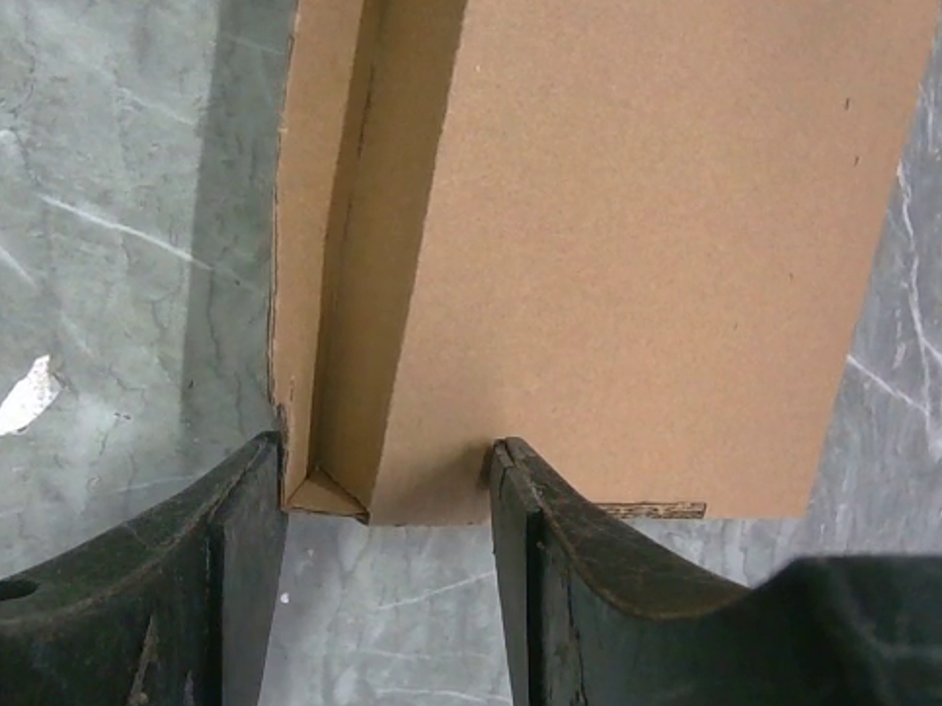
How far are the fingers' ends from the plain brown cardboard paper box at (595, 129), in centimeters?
7.0 centimetres
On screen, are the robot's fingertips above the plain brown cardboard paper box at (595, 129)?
no
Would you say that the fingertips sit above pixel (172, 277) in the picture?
no
